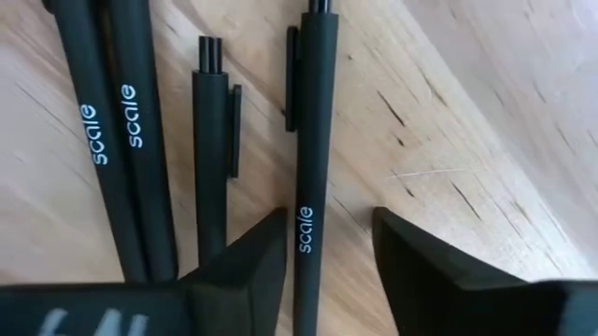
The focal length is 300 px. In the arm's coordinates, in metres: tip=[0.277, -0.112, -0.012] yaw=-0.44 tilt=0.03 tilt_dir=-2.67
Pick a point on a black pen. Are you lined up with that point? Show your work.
Black pen: pixel (310, 42)
Where the gripper would land: (332, 219)
Error right in the image ≈ -0.009 m
Error up in the image ≈ 0.060 m
Image right, in the arm's axes = (cos(yaw), sin(yaw)) = (cos(-0.44), sin(-0.44)) = (0.905, -0.426)
Image up, in the arm's axes = (-sin(yaw), cos(yaw)) = (0.426, 0.905)
Move = error right * image right + error up * image up = -0.009 * (0.905, -0.426) + 0.060 * (0.426, 0.905) = (0.017, 0.058) m
Target = tip + move = (0.277, -0.112) + (0.017, 0.058) = (0.294, -0.054) m
Distance to move = sqrt(0.017^2 + 0.058^2) = 0.060 m
Lined up (within 0.02 m)? 0.060 >= 0.02, so no
